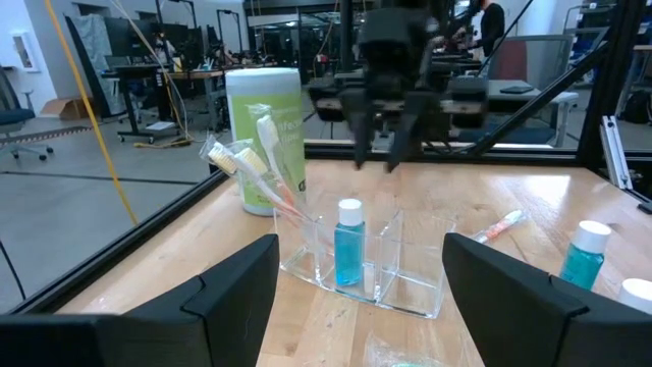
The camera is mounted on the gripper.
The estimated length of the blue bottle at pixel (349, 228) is 0.10 meters.
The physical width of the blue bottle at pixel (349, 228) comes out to 0.03 meters.
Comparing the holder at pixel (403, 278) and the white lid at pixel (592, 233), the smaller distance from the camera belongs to the white lid.
